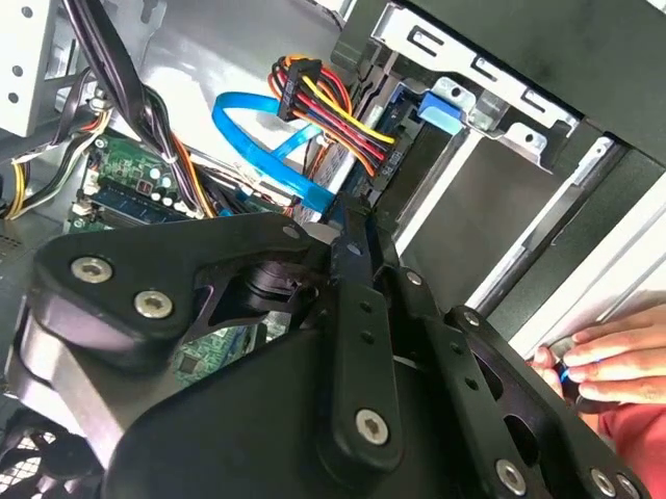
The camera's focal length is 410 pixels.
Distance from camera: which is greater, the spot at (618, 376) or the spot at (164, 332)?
the spot at (618, 376)
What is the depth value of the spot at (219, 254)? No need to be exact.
9cm
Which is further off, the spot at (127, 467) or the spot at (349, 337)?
the spot at (349, 337)
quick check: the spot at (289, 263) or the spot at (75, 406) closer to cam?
the spot at (75, 406)
